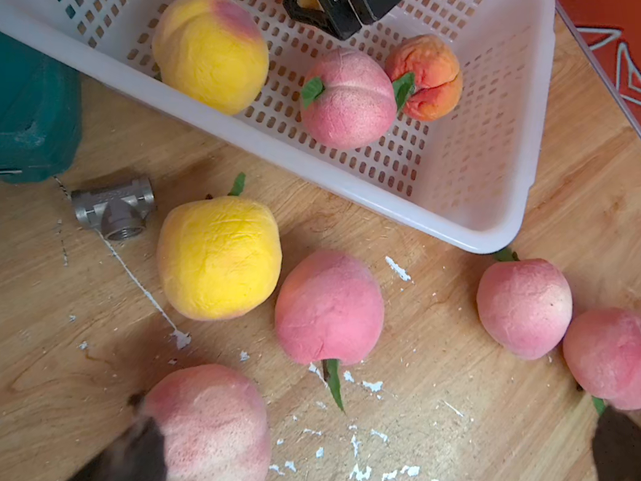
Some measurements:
### Which half of a non-mirrored copy of this photo contains the small metal fitting seen at (111,210), left or right?
A. left
B. right
A

### Which way should a virtual pan shift the view, left or right, so that the small metal fitting seen at (111,210) drifts toward the edge?
A. right
B. left
A

